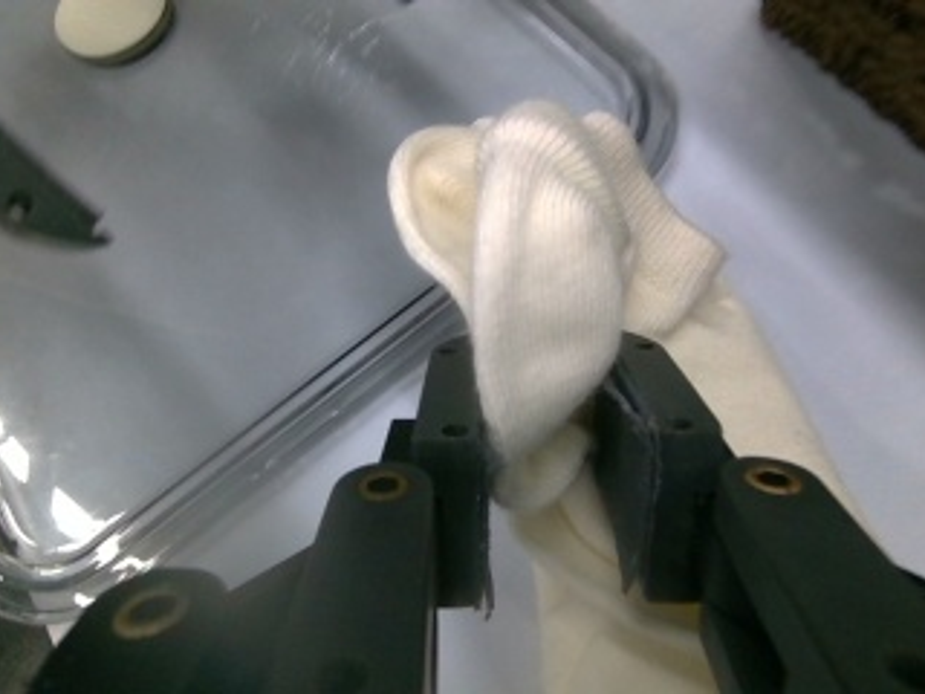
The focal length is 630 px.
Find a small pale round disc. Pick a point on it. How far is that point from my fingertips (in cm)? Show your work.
Where the fingertips would meet: at (537, 382), depth: about 11.2 cm
Small pale round disc: at (108, 30), depth: about 18.5 cm
Ahead = object depth - fingertip depth = 18.5 - 11.2 = 7.3 cm
Right of the fingertips: about -12.1 cm
Down from the fingertips: about -10.0 cm
Total distance = sqrt(ahead^2 + right^2 + down^2) = sqrt(7.3^2 + (-12.1)^2 + (-10.0)^2) = 17.3 cm
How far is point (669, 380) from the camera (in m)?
0.083
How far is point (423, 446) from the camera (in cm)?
7.2
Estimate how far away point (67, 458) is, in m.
0.149
